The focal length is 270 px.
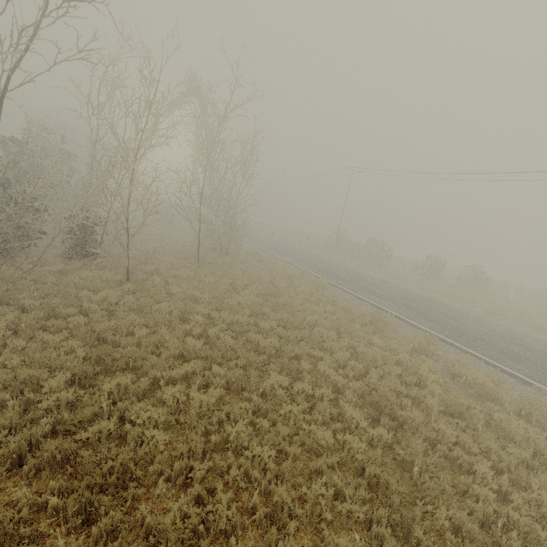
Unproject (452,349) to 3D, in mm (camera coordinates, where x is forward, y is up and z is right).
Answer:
(12047, -3369, 7887)

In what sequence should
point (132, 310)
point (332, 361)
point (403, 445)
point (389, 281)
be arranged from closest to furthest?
point (403, 445)
point (332, 361)
point (132, 310)
point (389, 281)

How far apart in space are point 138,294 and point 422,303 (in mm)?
16884

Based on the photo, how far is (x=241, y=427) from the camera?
18.5 feet

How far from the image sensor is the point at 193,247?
25062 millimetres

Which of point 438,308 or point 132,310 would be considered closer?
point 132,310

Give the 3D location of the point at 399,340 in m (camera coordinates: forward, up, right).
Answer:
(11.86, -2.91, 5.47)

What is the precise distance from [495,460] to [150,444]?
728 centimetres

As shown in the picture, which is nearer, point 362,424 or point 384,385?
point 362,424

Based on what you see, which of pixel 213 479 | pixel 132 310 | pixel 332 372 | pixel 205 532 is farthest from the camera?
pixel 132 310

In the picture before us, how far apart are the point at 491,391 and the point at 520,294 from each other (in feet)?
80.1

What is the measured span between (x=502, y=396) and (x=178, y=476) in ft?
31.1

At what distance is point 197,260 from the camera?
62.7 ft

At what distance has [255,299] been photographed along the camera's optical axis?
13812 mm

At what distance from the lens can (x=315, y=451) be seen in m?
5.90

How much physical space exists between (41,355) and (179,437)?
4.36 meters

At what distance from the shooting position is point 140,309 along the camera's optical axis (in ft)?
35.3

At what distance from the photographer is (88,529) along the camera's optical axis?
395cm

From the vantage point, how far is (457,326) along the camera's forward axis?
14656 millimetres

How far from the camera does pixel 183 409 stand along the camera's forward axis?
21.1 feet

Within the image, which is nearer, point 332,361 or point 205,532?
point 205,532

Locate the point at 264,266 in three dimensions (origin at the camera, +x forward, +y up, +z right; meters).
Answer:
(21.44, 0.57, -0.70)

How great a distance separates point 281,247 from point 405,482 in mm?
29541
